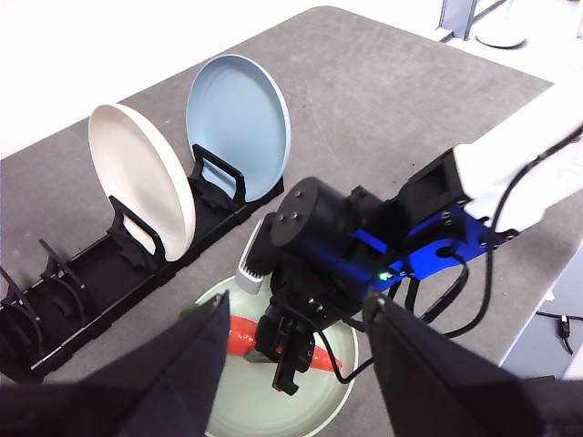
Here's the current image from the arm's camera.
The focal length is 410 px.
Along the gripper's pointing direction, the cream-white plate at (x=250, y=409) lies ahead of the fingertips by twenty-two centimetres.
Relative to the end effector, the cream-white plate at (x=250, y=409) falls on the left.
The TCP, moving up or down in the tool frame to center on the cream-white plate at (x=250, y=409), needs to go twenty-six centimetres down.
